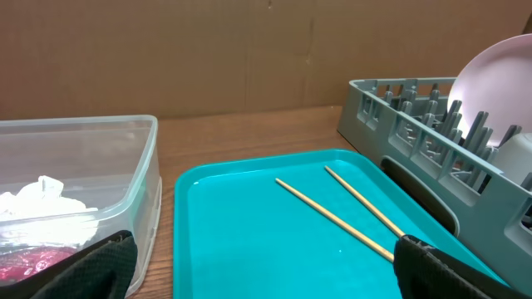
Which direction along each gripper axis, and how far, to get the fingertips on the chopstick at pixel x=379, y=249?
0.126 m right, 0.159 m down and 0.150 m forward
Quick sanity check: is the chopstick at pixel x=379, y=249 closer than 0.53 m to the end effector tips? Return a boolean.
true
